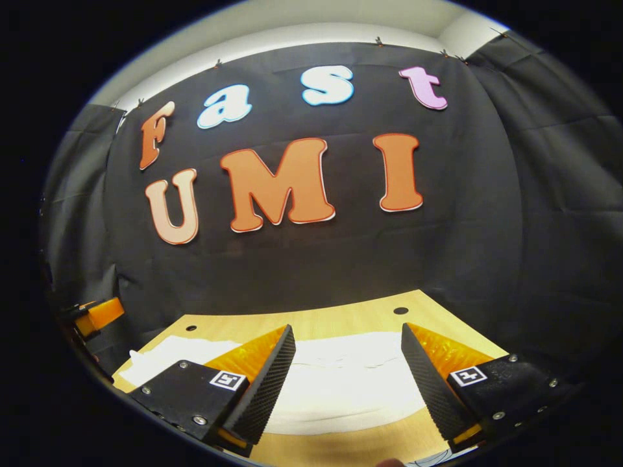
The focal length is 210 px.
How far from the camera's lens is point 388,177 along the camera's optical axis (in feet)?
1.978

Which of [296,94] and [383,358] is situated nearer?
[383,358]

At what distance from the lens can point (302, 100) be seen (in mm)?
546

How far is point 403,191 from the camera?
61.6 cm

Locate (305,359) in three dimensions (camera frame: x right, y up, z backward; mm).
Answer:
(-27, -362, -443)

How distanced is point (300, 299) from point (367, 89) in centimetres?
88.4

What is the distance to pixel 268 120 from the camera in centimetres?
56.4

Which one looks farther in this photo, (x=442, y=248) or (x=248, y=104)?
(x=442, y=248)

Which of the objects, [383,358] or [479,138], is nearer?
[383,358]

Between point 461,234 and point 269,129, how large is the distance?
31.32 inches

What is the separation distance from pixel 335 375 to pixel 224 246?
55.0 centimetres

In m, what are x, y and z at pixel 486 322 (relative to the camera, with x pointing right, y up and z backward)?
(0.755, -0.455, -0.593)

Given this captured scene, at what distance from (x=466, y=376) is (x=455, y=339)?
1.628 feet

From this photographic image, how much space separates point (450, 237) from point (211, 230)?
0.867 m

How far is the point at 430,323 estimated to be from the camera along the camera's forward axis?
19.08 inches

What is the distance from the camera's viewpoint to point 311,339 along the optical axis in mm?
548

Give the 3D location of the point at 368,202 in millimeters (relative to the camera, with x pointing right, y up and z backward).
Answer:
(178, 113, -626)

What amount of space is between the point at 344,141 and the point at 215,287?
728 millimetres

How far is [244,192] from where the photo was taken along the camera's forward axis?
61.4cm

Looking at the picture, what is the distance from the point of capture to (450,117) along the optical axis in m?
0.536

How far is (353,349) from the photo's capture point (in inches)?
17.81
